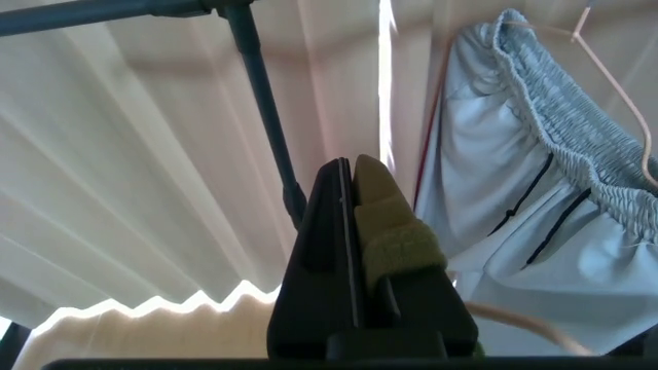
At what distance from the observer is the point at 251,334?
1203 mm

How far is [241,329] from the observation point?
48.10 inches

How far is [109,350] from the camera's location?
1250 millimetres

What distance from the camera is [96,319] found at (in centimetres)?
132.0

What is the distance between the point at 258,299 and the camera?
1272mm

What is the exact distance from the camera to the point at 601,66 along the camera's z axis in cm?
47.9

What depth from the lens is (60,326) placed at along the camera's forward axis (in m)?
1.323

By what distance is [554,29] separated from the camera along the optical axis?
1.438 feet
